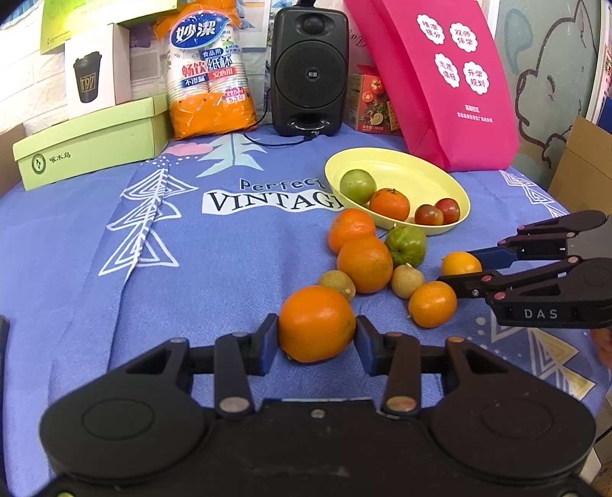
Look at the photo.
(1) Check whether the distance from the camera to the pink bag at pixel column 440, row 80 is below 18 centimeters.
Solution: nope
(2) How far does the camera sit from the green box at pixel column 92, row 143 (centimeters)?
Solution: Looks like 30.4 centimeters.
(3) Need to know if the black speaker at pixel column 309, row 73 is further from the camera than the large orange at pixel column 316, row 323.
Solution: yep
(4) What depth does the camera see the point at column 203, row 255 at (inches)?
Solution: Somewhere near 8.6 inches.
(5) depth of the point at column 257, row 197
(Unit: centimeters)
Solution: It's about 29.2 centimeters away.
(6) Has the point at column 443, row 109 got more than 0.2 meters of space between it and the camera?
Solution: yep
